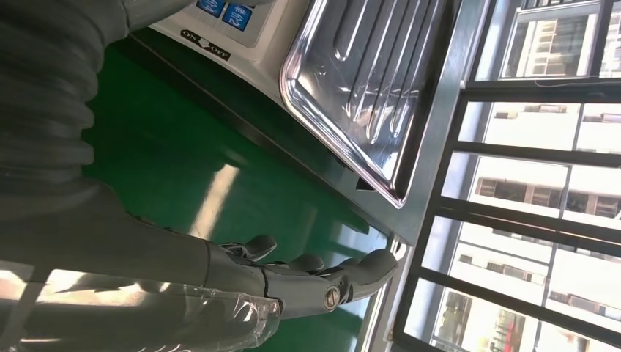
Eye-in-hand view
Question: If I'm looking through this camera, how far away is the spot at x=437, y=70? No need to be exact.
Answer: 33 centimeters

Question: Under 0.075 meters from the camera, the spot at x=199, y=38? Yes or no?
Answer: no

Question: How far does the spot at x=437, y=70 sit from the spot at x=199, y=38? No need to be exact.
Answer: 27 centimeters

